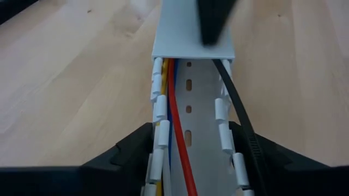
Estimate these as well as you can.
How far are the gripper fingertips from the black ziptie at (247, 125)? Approx. 3.5cm
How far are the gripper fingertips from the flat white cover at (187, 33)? Approx. 7.0cm
